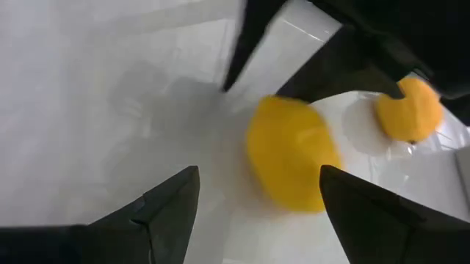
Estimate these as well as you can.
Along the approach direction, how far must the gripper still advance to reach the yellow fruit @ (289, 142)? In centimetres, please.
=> 1.1 cm
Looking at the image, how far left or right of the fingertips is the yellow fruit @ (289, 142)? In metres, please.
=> Right: 0.016 m
